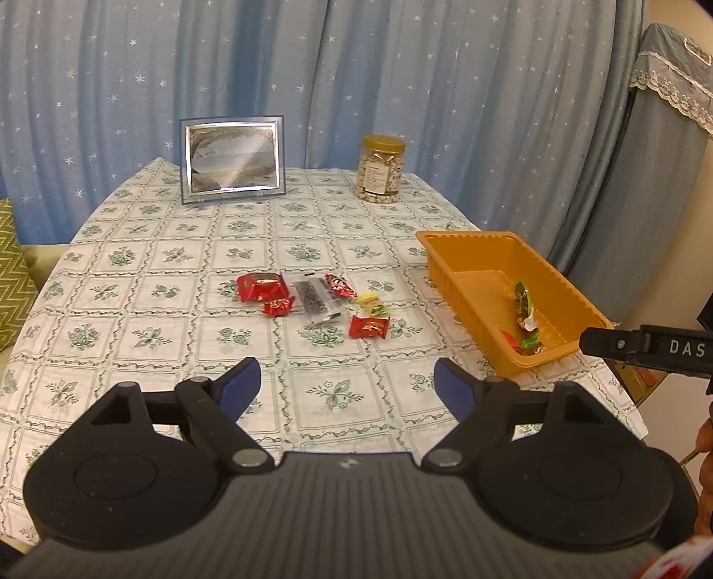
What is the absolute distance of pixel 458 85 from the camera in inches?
35.35

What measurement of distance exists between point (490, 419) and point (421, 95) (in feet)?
3.181

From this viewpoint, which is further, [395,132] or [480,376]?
[395,132]

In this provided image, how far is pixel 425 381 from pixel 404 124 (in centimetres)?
79.7

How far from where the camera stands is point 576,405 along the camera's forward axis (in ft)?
0.243

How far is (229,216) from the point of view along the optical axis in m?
0.594

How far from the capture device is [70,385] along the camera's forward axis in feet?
0.841

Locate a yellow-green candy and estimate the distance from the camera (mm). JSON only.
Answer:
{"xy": [371, 305], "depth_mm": 428}

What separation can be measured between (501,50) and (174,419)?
1.214 meters

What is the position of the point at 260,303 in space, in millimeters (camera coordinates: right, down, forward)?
(-112, 28, 418)

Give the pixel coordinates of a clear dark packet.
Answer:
(317, 299)

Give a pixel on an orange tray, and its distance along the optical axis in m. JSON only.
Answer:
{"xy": [450, 250], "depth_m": 0.519}

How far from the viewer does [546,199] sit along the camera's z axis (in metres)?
1.222

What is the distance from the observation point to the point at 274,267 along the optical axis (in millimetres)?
485

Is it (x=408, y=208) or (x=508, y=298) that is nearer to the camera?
(x=508, y=298)

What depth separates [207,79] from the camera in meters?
0.707

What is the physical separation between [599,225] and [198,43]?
1.558 m

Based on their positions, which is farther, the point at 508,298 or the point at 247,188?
the point at 247,188

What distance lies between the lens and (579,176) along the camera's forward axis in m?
1.120

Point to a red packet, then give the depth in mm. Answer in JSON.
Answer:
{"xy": [368, 328], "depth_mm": 388}

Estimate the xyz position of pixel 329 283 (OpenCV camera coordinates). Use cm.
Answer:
(-2.5, 0.1, 45.6)
